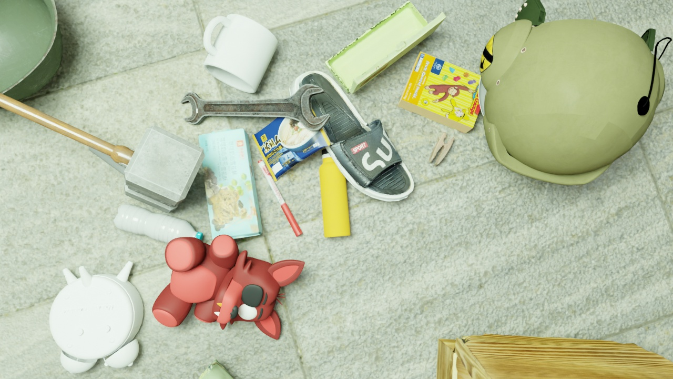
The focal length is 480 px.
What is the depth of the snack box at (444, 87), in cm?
81.3
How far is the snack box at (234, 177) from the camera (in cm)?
78.0
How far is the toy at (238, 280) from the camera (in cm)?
73.4
